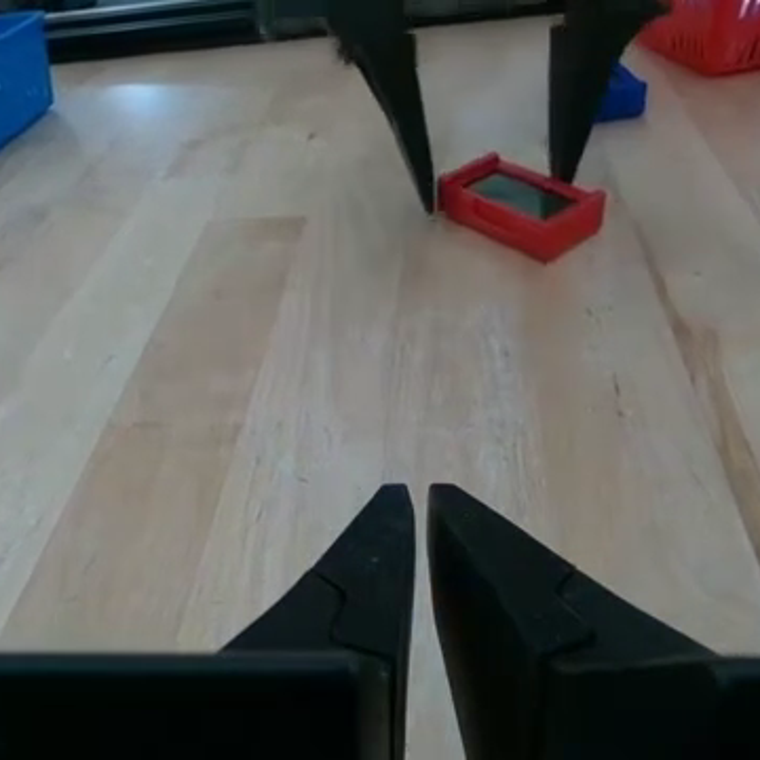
Input: Please state the horizontal and vertical adjustment that aligns the gripper's axis with the red case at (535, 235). Report lengths in millimeters. Reply in plain English.
Output: Move 60 mm to the right and 21 mm up.
Input: Must the jaws be moved left so they line up with the red basket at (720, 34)? Answer yes or no.
Output: no
Input: if the hand moves 200 mm straight ahead, does it still fall short of the red basket
Answer yes or no.
Output: yes
